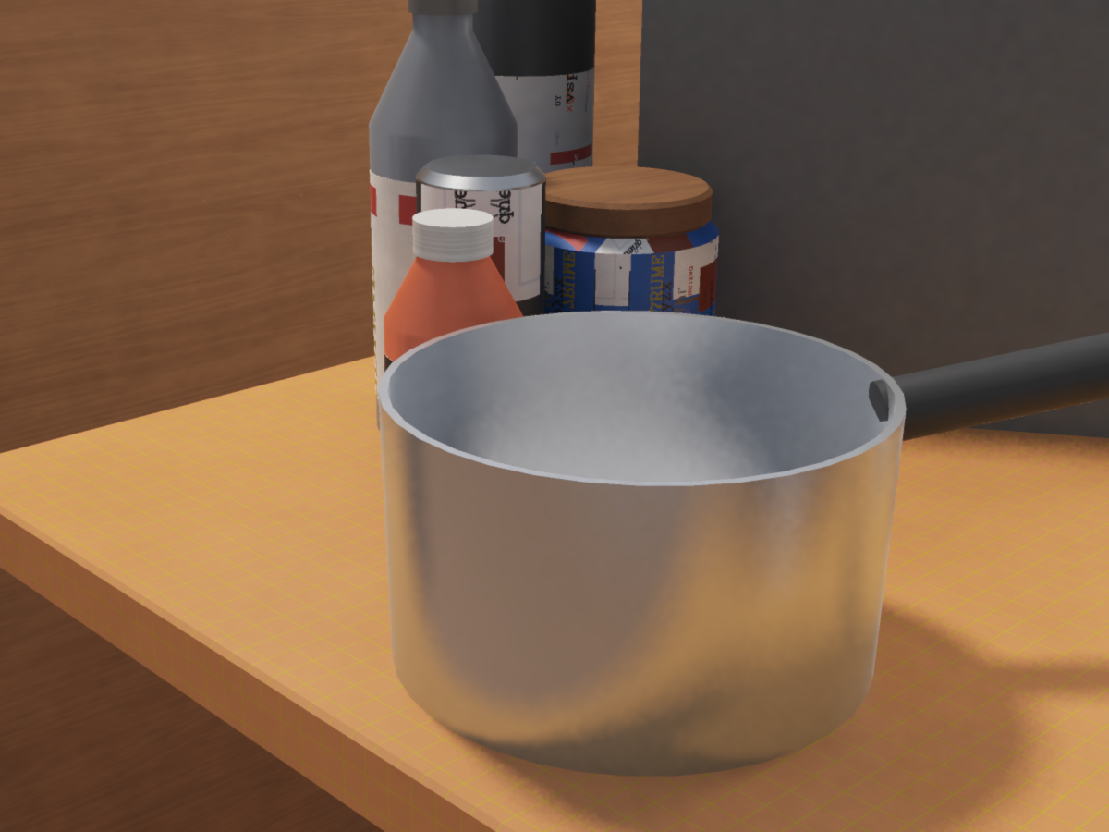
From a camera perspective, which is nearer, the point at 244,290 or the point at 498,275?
the point at 498,275

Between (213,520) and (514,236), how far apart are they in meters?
0.166

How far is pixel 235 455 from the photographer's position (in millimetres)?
727

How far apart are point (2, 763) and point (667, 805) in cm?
77.1

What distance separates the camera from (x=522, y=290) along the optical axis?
666 millimetres

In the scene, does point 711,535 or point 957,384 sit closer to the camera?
point 711,535

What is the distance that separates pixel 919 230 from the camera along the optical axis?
29.34 inches

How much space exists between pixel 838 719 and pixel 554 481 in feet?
0.431

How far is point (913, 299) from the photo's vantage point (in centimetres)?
75.6

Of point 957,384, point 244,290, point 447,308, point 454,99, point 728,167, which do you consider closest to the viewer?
point 957,384

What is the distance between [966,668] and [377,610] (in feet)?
0.677

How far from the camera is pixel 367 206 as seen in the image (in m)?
1.211

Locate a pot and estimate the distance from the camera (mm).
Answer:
(660,571), 464 mm

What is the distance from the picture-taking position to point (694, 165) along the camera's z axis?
753 mm

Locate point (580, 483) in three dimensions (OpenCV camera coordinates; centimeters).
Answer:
(0.7, 1.9, 45.7)

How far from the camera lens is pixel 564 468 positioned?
0.627 m

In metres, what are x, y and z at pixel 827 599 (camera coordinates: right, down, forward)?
(0.082, 0.055, 0.490)

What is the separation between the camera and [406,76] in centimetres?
69.9
